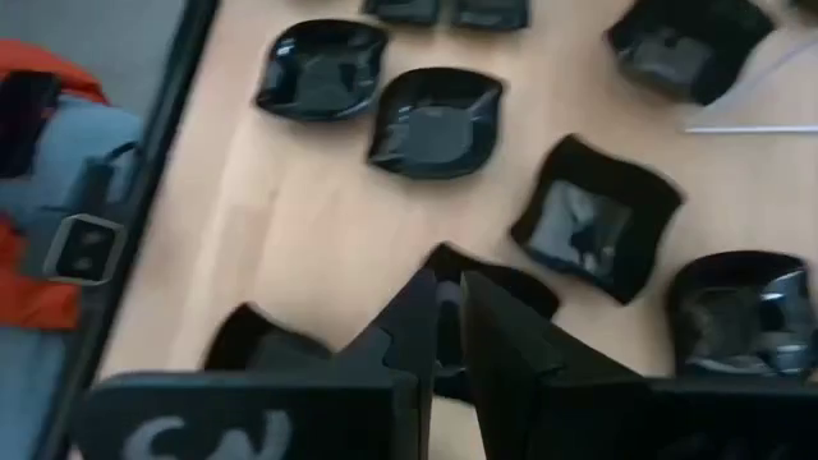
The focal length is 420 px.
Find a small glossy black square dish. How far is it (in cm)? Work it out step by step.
Position in the image: (322, 72)
Endpoints: (267, 57), (377, 82)
Size in pixels = sqrt((377 - 267)^2 + (82 - 57)^2) = 113 px
Physical size ≈ 8.6 cm
Depth = focal length * physical size / size in pixels = 420 * 8.6 / 113 = 32.0 cm
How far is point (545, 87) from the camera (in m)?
0.317
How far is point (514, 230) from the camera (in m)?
0.260
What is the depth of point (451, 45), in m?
0.331
